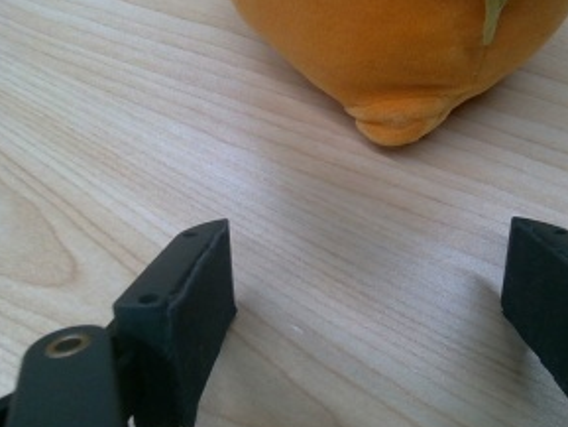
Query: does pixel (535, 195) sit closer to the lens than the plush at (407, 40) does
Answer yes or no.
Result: no
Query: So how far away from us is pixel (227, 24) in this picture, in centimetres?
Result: Somewhere near 16.9 cm.
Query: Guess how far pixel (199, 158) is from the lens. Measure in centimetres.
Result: Pixel (199, 158) sits about 13.6 cm away.
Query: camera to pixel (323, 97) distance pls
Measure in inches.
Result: Close to 5.7 in.
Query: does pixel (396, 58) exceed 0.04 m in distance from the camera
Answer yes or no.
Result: yes
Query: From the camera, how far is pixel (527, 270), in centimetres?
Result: I'd say 7.8 cm.
